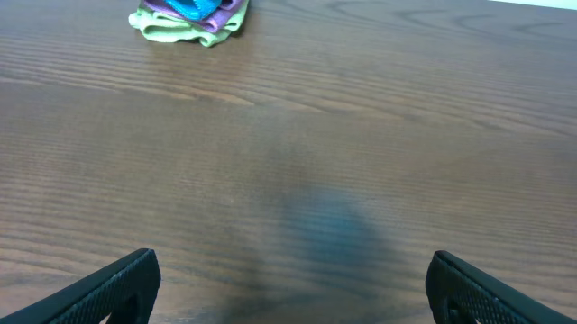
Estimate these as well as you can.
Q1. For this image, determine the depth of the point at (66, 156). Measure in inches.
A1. 9.7 in

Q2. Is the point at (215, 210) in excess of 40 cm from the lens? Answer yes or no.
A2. No

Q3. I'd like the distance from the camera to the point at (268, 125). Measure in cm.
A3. 28.8 cm

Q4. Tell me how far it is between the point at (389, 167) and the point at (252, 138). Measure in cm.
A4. 12.9 cm

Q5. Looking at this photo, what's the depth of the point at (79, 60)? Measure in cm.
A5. 32.3 cm

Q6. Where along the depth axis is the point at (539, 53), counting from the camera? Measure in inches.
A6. 16.5 in

